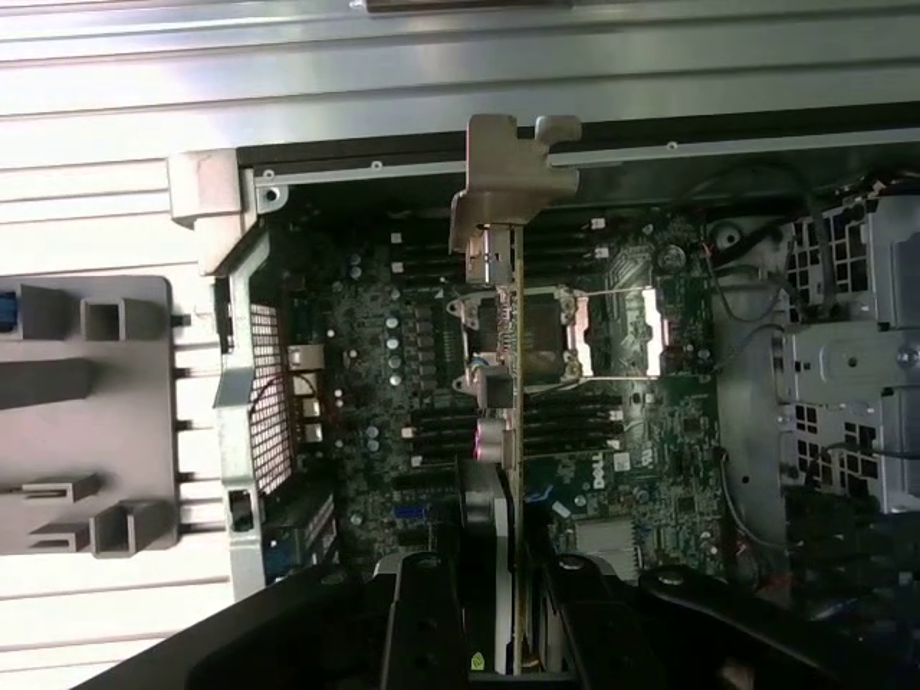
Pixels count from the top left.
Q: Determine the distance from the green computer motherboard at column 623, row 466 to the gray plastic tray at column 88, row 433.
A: about 0.401 meters
